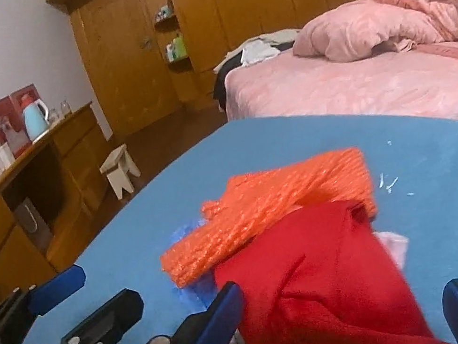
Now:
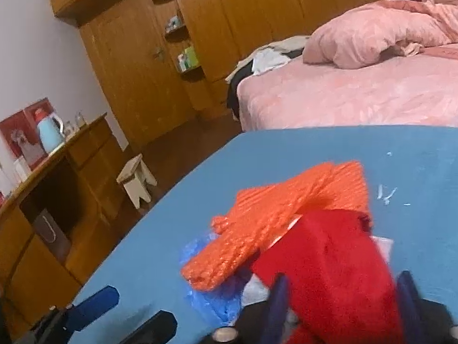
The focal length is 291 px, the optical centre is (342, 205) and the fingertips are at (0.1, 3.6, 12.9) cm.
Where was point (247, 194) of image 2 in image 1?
[242, 179]
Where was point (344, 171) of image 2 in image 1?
[345, 157]
